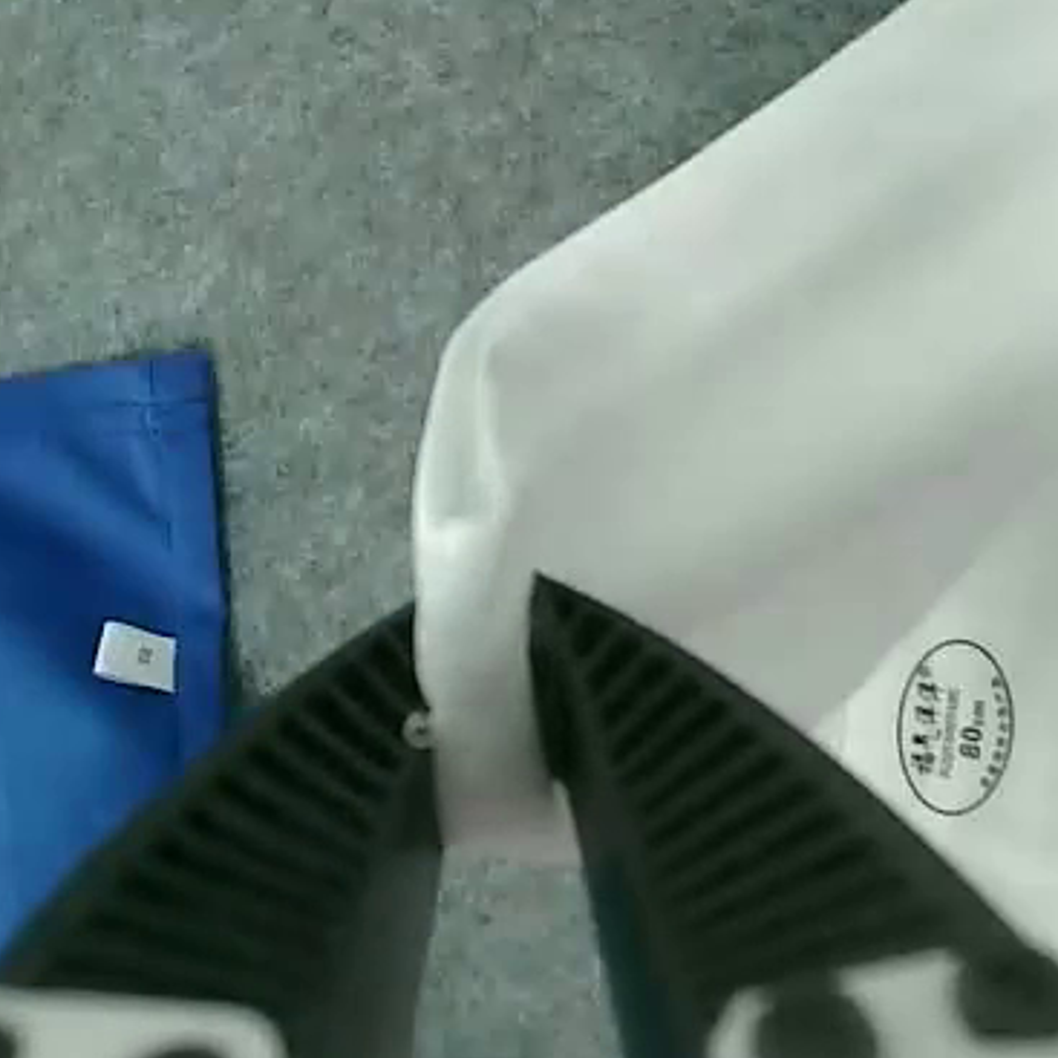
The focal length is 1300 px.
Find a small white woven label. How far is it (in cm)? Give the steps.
Location: (134, 655)
Opposite edges: (98, 648), (174, 665)
Size in the image = √((174 - 98)² + (665 - 648)²) = 78 px
Real size ≈ 1.7 cm
Depth = focal length × real size / size in the image = 1300 × 1.7 / 78 = 28.3 cm
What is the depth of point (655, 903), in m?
0.089
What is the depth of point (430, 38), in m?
0.318
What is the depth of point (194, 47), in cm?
33.3
